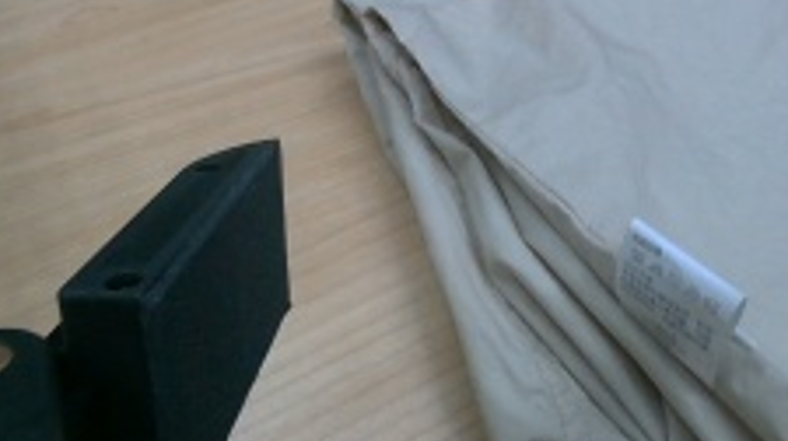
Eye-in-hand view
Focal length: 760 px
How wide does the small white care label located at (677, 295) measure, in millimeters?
The estimated width of the small white care label located at (677, 295) is 24 mm.
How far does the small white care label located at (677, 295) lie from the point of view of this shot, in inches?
In this image, the depth of the small white care label located at (677, 295) is roughly 5.6 in.
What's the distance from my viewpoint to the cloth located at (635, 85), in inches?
From where the picture was taken, the cloth located at (635, 85) is about 8.4 in away.
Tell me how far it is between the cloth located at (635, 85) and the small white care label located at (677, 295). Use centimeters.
The cloth located at (635, 85) and the small white care label located at (677, 295) are 8.3 cm apart.
